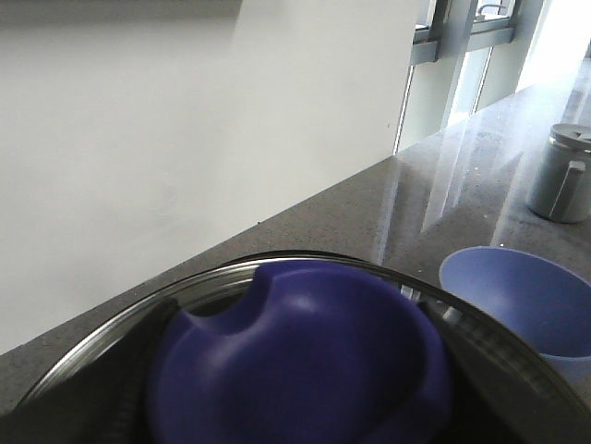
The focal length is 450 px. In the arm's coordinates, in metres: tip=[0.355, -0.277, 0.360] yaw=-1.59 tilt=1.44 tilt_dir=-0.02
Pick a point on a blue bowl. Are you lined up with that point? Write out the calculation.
Blue bowl: at (530, 293)
Going straight down, the gripper lands at: (294, 332)
Error right in the picture ≈ 0.259 m
Error up in the picture ≈ 0.293 m
Picture right, in the arm's axes = (cos(yaw), sin(yaw)) = (cos(-1.59), sin(-1.59)) = (-0.019, -1.000)
Picture up, in the arm's axes = (-sin(yaw), cos(yaw)) = (1.000, -0.019)
Move = error right × picture right + error up × picture up = 0.259 × (-0.019, -1.000) + 0.293 × (1.000, -0.019) = (0.288, -0.265) m
Target = tip + move = (0.355, -0.277) + (0.288, -0.265) = (0.643, -0.542) m
Length of the move = √(0.288² + (-0.265)²) = 0.391 m
Lined up (within 0.02 m)? 0.391 ≥ 0.02, so no
